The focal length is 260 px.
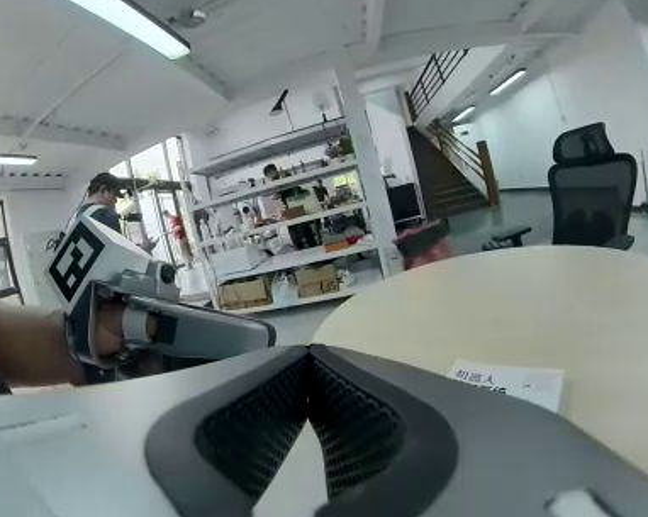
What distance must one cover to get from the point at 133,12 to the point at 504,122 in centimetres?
634.5

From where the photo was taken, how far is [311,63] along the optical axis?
255.7 cm

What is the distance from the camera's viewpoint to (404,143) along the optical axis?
4343 mm

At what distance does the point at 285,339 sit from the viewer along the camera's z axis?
235.1 cm

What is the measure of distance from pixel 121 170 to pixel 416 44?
21.699 ft

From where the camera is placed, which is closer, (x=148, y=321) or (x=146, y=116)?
(x=148, y=321)

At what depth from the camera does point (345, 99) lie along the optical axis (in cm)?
254.0

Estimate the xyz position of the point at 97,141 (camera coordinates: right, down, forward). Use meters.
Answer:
(-3.212, -1.569, 2.648)

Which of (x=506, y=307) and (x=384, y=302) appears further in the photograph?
(x=384, y=302)

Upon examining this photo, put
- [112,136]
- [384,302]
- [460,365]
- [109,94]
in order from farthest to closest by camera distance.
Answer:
[112,136] > [109,94] > [384,302] > [460,365]

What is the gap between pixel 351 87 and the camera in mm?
2527

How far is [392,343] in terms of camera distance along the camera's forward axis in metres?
0.583

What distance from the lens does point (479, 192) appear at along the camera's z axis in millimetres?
4733

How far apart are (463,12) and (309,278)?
3.583 m

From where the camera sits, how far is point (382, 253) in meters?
2.576

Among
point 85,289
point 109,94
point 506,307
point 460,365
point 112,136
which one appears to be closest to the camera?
point 85,289

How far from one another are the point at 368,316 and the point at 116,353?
0.680 m

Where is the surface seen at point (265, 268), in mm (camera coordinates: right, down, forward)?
(-623, 114, 2706)

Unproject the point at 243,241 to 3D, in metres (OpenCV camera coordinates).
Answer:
(-0.931, -0.187, 2.878)

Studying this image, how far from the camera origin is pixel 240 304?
2.822 m

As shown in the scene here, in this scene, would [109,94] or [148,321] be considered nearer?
[148,321]

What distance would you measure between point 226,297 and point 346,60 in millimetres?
3127

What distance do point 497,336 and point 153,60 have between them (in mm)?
3140
